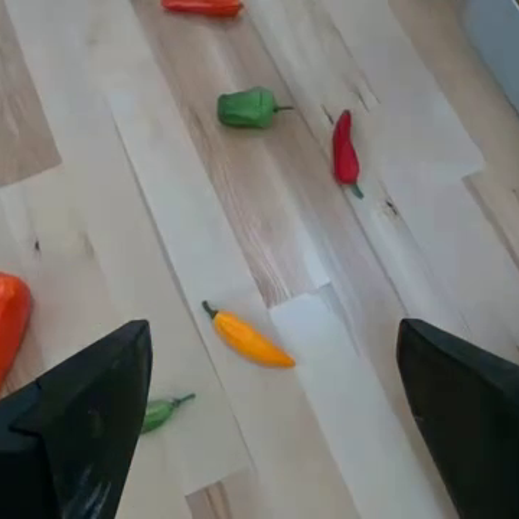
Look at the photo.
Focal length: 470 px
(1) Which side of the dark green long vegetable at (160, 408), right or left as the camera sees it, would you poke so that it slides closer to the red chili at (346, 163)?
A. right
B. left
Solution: B
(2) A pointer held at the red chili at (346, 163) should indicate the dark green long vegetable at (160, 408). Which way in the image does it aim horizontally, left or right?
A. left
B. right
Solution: A
